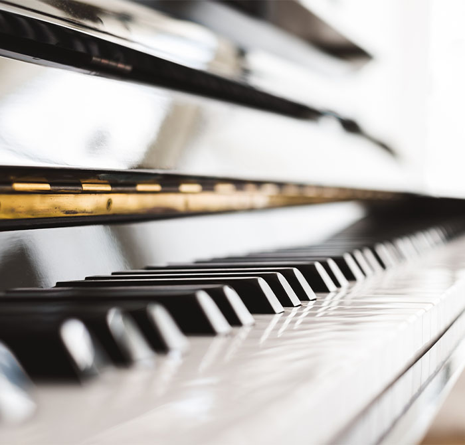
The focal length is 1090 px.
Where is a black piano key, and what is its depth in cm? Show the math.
Pixel: (242, 285)
Edges: (56, 283), (276, 297)
Size in pixels = √((276 - 56)² + (297 - 283)²) = 220 px
True size ≈ 7.8 cm
Distance from the camera = focal length × true size / size in pixels = 1090 × 7.8 / 220 = 38.6 cm
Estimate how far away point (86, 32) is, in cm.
40.6
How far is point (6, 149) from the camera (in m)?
0.37
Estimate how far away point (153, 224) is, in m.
0.50
